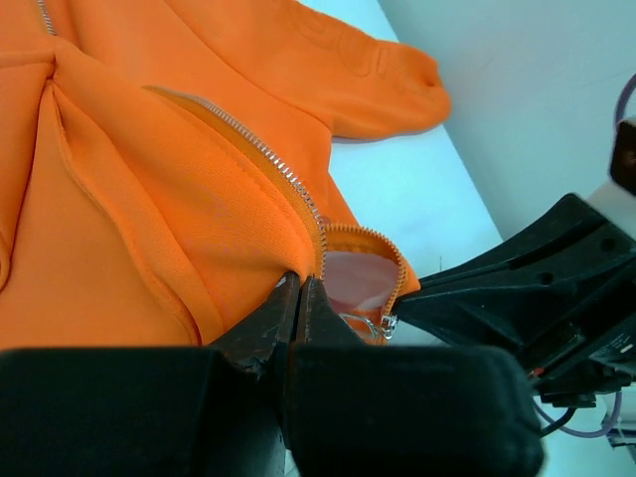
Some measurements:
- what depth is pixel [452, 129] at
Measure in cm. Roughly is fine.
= 77
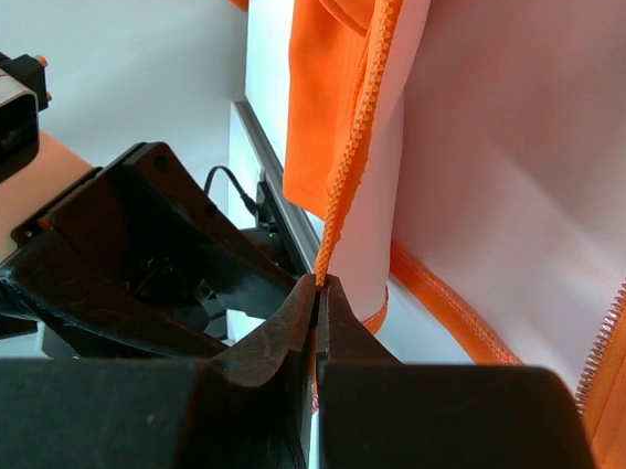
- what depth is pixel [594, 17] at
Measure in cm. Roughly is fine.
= 13
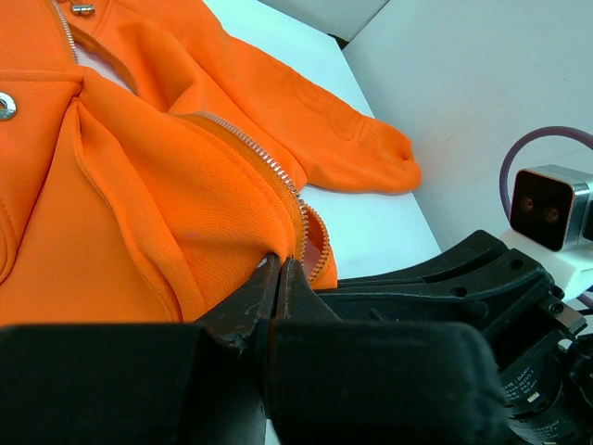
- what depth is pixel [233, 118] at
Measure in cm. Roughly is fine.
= 46
